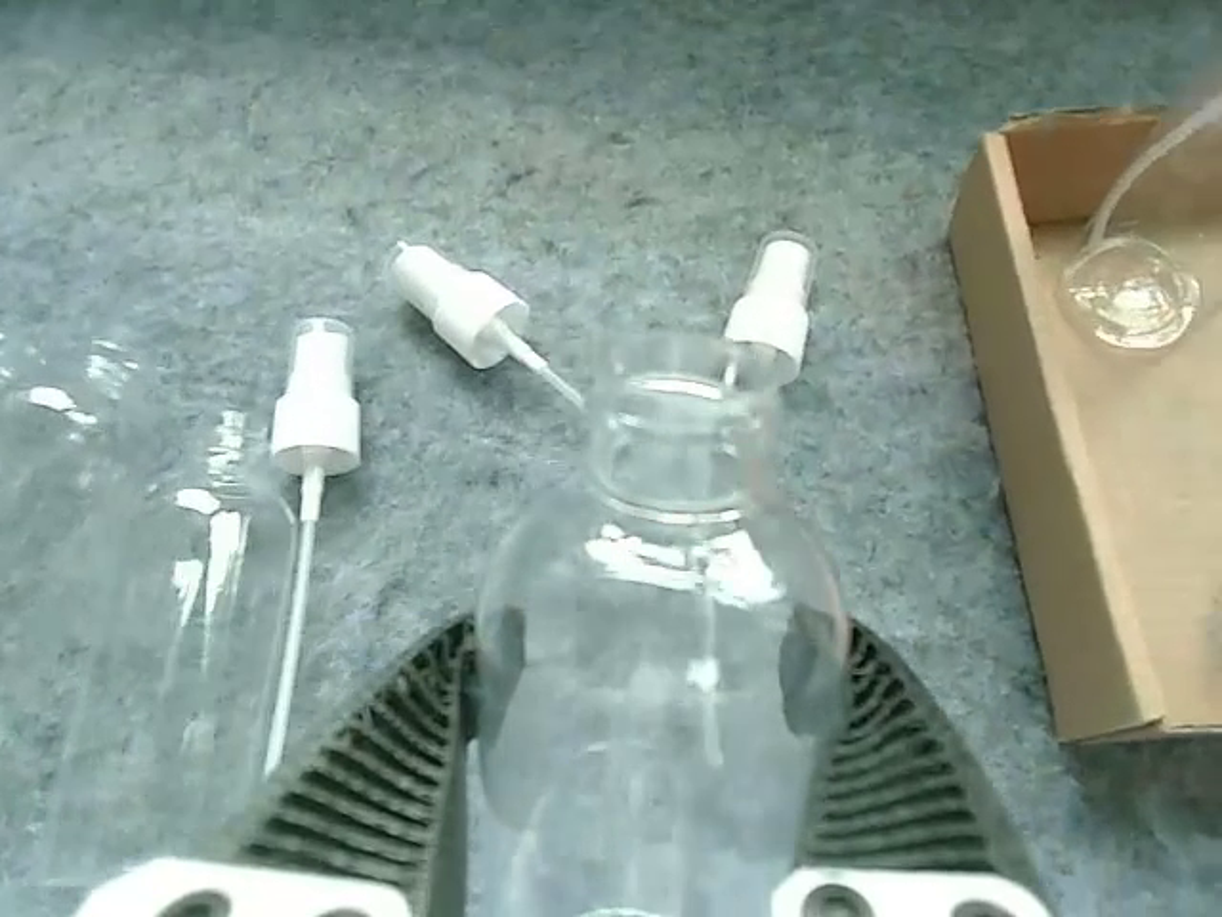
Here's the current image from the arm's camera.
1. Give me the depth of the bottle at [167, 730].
22 centimetres or so.
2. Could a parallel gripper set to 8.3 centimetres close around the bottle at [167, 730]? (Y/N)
Y
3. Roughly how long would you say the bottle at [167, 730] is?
Approximately 11 centimetres.
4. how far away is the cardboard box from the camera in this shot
Approximately 23 centimetres.
